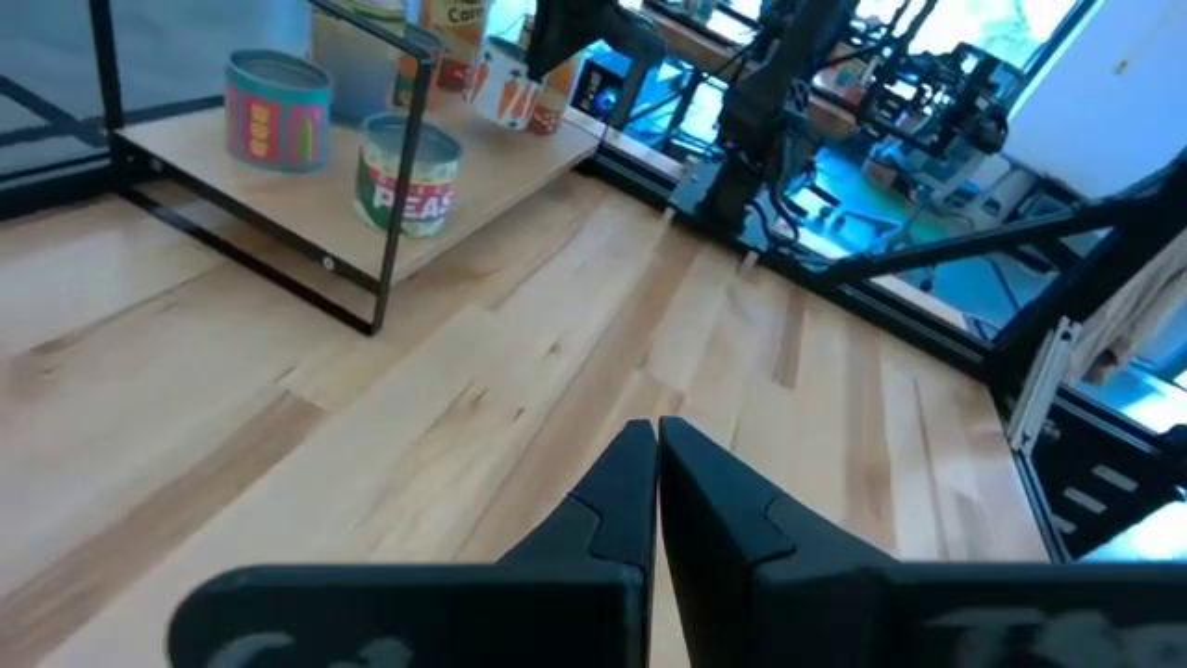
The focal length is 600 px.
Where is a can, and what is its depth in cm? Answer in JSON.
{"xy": [279, 86], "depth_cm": 37.2}
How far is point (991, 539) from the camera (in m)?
0.471
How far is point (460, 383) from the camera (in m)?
0.385
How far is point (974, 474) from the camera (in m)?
0.534
